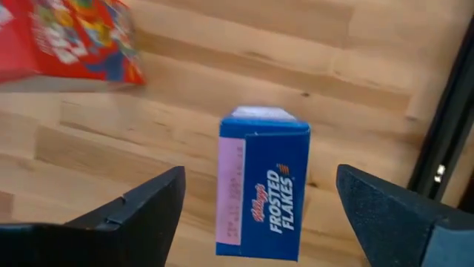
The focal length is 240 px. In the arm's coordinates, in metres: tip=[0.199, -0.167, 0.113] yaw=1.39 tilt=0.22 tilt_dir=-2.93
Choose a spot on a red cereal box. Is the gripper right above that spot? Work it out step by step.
Red cereal box: pixel (67, 40)
Spot straight below the gripper: (264, 170)
Gap right in the image ~ -0.112 m
Gap up in the image ~ 0.066 m
Image right, in the arm's axes = (cos(yaw), sin(yaw)) = (cos(1.39), sin(1.39)) = (0.180, 0.984)
Image up, in the arm's axes = (-sin(yaw), cos(yaw)) = (-0.984, 0.180)
Move = gap right * image right + gap up * image up = -0.112 * (0.180, 0.984) + 0.066 * (-0.984, 0.180) = (-0.085, -0.098) m
Goal = tip + move = (0.199, -0.167) + (-0.085, -0.098) = (0.114, -0.265) m
Distance to move = sqrt((-0.085)**2 + (-0.098)**2) = 0.130 m
Lined up (within 0.02 m)? 0.130 >= 0.02, so no
